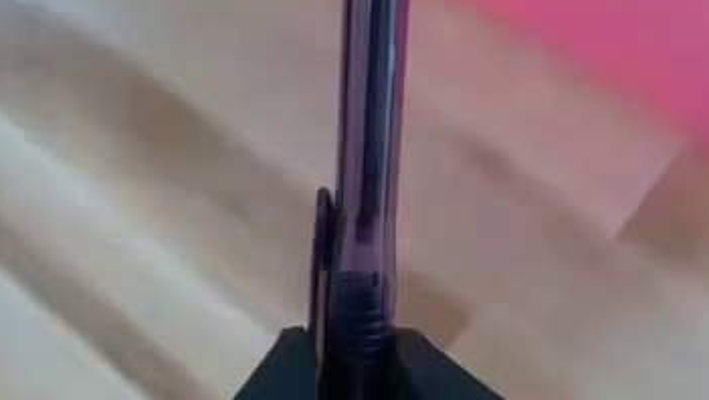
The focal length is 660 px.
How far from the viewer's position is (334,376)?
9.5 cm

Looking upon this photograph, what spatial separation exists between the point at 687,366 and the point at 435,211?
0.083 metres

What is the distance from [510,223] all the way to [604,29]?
2.54 inches

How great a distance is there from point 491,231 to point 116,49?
140 millimetres

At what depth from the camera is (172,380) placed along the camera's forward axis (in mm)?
205

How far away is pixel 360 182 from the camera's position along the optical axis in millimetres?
94

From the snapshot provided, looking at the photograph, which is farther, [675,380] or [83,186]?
[83,186]

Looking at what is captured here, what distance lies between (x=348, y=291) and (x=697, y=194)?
0.143 meters

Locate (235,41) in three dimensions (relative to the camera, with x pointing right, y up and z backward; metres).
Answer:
(-0.040, 0.052, -0.220)

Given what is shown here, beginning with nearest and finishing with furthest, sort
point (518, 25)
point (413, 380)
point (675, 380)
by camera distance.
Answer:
point (413, 380), point (675, 380), point (518, 25)

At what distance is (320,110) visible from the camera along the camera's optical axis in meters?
0.213

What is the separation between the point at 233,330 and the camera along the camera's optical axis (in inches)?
8.10

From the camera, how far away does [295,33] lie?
8.58 inches

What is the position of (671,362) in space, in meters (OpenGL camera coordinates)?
(0.089, -0.046, -0.191)

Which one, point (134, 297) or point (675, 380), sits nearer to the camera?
point (675, 380)

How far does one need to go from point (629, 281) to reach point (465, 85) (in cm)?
7.5

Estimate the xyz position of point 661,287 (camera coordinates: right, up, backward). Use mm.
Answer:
(87, -25, -194)

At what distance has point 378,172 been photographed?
9.3 centimetres

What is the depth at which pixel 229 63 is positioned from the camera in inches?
8.63

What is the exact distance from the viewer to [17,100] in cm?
22.7

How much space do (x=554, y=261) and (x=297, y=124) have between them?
8.9 centimetres

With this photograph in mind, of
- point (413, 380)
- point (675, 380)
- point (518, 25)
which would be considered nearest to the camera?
point (413, 380)

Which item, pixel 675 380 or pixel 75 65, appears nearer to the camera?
pixel 675 380
